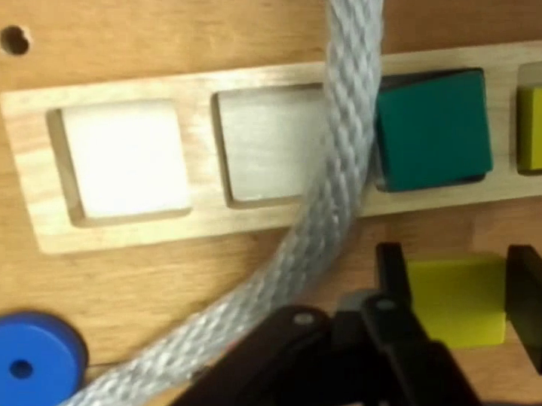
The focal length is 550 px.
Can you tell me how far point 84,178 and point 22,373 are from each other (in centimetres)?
7.6

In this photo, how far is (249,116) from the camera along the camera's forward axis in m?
0.188

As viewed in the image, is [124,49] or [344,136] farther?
[124,49]

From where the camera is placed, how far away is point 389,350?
0.326 feet

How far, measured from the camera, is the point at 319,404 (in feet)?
0.386

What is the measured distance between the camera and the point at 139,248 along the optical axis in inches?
8.19

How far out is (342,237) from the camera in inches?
7.09

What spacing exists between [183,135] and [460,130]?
8.9cm

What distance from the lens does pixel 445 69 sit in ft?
0.574

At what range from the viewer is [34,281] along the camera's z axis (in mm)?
212

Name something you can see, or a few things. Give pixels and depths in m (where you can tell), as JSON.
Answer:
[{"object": "blue disc", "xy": [26, 363], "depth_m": 0.214}, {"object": "wooden tray", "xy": [198, 151], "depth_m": 0.187}, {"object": "yellow square", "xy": [459, 300], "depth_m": 0.159}, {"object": "white rope", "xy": [356, 47]}, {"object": "green block", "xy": [433, 132], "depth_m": 0.168}]

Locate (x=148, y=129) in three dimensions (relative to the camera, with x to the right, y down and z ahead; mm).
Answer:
(-39, -24, 190)

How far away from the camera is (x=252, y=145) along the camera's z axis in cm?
19.1

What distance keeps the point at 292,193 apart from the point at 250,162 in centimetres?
1.8

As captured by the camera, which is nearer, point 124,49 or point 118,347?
point 124,49

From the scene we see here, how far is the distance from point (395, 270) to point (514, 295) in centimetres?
3.9

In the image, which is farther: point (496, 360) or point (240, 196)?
point (496, 360)

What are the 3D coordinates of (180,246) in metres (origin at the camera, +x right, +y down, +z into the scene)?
(-0.032, 0.016, 0.207)
